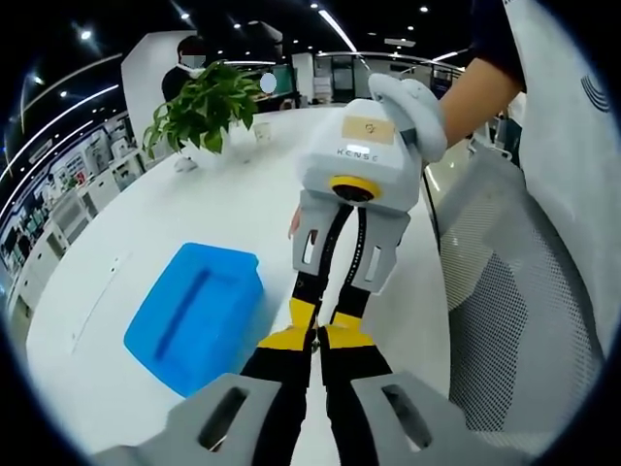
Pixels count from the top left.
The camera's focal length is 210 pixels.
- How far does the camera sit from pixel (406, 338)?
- Approximately 18.1cm.
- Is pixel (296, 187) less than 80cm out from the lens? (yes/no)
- Yes.
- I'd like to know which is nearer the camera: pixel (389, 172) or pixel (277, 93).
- Pixel (389, 172).
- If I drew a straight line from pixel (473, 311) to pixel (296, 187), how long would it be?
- Approximately 39.8cm.
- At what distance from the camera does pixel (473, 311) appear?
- Approximately 20.5cm.
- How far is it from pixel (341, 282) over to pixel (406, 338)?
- Approximately 10.4cm.
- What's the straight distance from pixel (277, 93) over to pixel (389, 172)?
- Approximately 179.4cm.
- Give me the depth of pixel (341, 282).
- Approximately 24.6cm.
